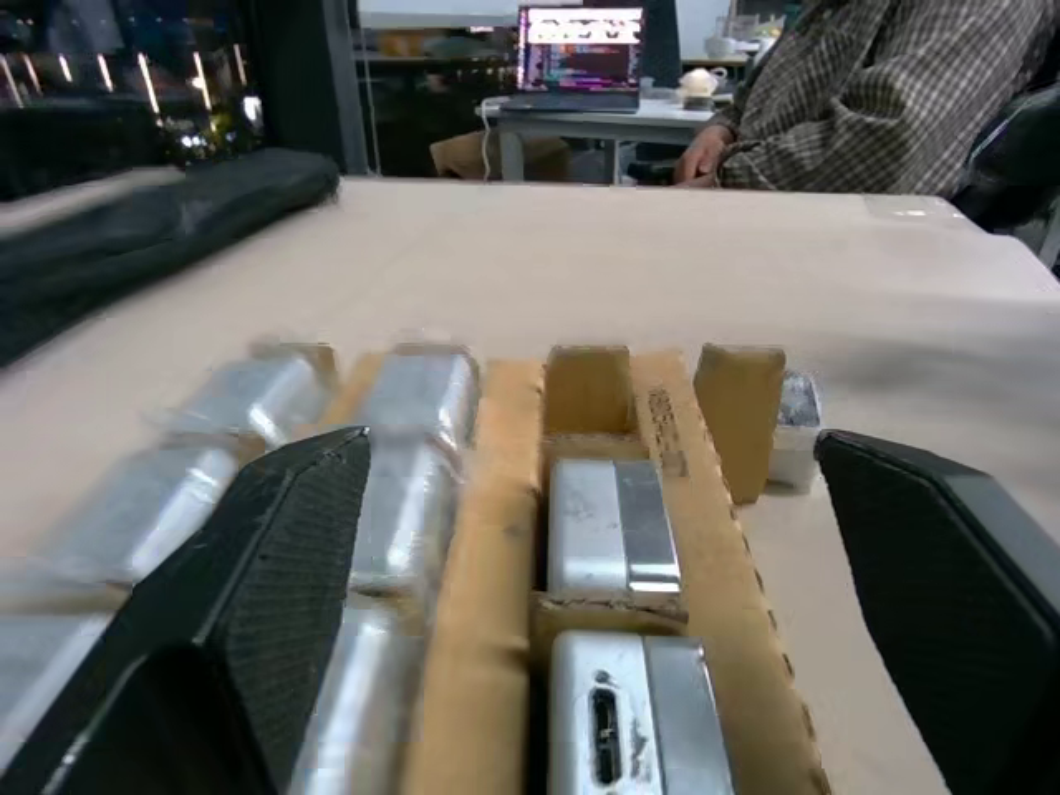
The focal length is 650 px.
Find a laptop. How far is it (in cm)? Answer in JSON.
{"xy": [580, 53], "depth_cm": 146.8}
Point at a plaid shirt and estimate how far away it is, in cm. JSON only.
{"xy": [870, 100], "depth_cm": 69.7}
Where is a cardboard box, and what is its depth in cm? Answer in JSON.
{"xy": [598, 401], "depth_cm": 19.1}
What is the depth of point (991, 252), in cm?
41.4
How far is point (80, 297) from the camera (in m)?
0.332
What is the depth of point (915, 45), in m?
0.692
